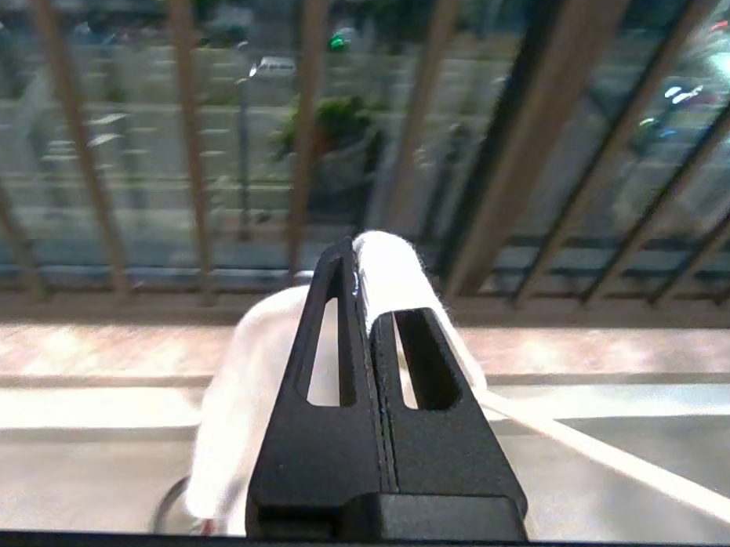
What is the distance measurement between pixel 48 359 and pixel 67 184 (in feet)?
0.966

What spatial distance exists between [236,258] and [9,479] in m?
0.608

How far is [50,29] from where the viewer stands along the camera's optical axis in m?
0.465

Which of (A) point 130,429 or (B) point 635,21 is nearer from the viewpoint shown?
(B) point 635,21

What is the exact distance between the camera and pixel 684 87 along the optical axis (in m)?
0.631

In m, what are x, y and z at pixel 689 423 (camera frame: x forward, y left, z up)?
(1.144, -0.686, -0.320)

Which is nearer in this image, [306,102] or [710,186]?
[306,102]

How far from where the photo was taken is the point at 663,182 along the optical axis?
74.1 cm

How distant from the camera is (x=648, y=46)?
0.585 meters

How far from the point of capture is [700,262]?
0.853 meters

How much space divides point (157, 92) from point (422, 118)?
0.299 meters

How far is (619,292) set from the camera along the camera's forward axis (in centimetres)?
93.8

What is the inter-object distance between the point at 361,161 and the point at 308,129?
0.291ft

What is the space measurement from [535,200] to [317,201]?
12.15 inches

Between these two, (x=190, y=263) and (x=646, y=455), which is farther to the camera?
(x=646, y=455)

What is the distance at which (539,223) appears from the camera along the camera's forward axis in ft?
2.583

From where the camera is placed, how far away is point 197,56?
51.7 centimetres

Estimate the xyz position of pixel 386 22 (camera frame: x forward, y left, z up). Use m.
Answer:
(0.530, -0.021, 0.259)

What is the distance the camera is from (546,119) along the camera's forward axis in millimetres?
629

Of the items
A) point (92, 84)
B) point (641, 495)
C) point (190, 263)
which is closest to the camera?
point (92, 84)

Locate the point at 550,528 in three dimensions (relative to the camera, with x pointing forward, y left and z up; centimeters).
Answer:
(98.1, -34.5, -47.8)

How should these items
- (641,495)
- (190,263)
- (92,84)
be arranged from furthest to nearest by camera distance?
(641,495) > (190,263) > (92,84)

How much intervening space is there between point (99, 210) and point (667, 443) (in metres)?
1.193
